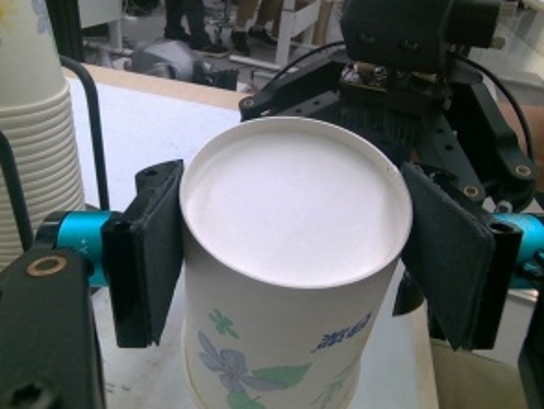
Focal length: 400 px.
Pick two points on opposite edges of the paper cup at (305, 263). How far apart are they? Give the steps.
Physical size ≈ 4.6 cm
Edges: (185, 263), (395, 263)
Size in the image = 395 − 185 = 210 px
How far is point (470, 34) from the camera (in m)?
0.155
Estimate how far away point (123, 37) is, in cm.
283.0
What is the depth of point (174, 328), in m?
0.242
